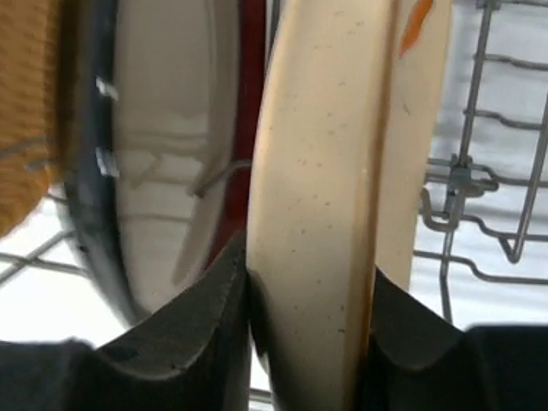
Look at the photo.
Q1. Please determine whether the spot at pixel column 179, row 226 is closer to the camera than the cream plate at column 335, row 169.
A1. No

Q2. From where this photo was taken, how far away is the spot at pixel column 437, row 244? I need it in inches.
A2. 14 in

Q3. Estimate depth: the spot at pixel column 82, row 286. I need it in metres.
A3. 0.42 m

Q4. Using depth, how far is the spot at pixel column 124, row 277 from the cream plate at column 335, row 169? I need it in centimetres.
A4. 9 cm

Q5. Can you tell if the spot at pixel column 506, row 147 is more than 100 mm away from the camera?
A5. Yes

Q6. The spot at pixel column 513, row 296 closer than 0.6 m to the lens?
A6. Yes

